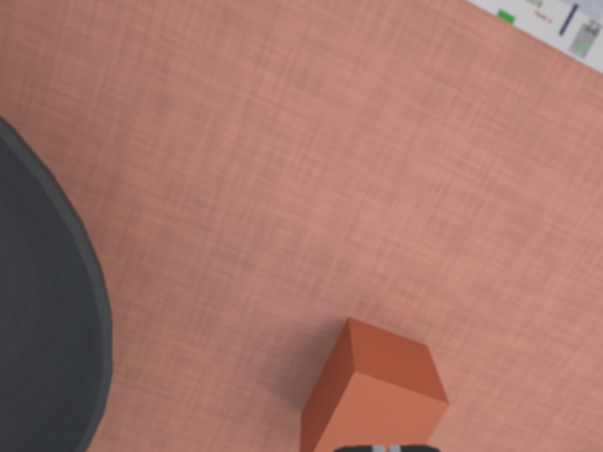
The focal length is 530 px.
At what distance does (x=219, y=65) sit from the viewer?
0.600 ft

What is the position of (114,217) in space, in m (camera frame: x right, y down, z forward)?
(-0.068, -0.002, 0.200)

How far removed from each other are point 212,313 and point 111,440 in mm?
77

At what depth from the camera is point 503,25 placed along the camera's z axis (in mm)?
176

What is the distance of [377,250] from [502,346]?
0.227 feet

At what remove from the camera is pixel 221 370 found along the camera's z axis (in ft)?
0.718

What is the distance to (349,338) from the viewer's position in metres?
0.195

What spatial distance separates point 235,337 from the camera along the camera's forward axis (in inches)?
8.42

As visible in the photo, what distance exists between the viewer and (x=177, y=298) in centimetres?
20.9

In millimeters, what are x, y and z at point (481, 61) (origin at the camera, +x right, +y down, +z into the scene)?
(61, -55, 179)

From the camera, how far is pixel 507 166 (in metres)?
0.190

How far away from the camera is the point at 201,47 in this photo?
0.181 metres
